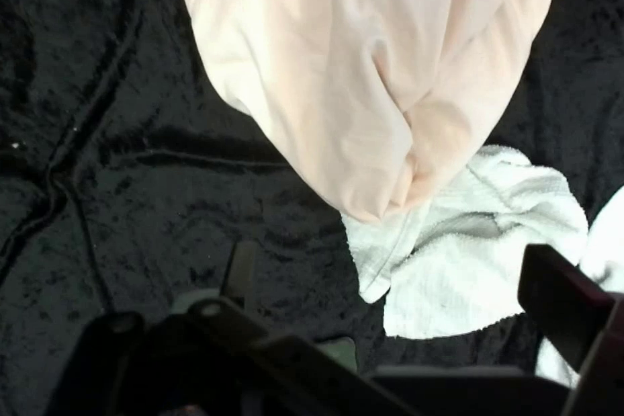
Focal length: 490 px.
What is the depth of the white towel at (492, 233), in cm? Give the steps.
Real size ≈ 18.7 cm
Endpoints: (363, 298), (572, 194)
Size in the image = √((572 - 363)² + (298 - 194)²) = 233 px
Distance from the camera = focal length × real size / size in the image = 490 × 18.7 / 233 = 39.3 cm
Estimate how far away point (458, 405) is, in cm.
8.7
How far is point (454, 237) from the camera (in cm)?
40.8
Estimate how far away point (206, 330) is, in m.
0.108
